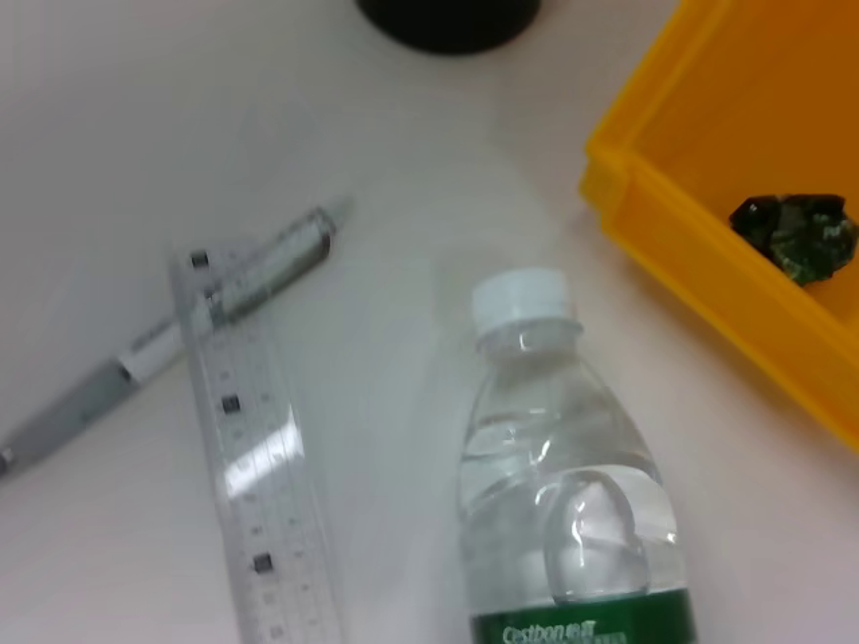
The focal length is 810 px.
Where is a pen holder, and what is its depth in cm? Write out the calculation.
Position in the image: (451, 27)
Edge pixels: (379, 27), (525, 27)
Size in the image = 525 - 379 = 146 px
Physical size ≈ 5.7 cm
Distance = focal length * physical size / size in the image = 810 * 5.7 / 146 = 31.6 cm
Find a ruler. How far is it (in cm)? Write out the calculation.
Position in the image: (278, 560)
Edge pixels: (207, 457), (300, 439)
Size in the image = sqrt((300 - 207)^2 + (457 - 439)^2) = 95 px
Physical size ≈ 2.9 cm
Distance = focal length * physical size / size in the image = 810 * 2.9 / 95 = 24.7 cm
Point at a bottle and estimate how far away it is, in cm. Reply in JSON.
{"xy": [571, 550], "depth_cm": 19.4}
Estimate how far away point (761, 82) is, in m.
0.32
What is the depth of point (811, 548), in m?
0.26
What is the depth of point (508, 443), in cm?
21.3
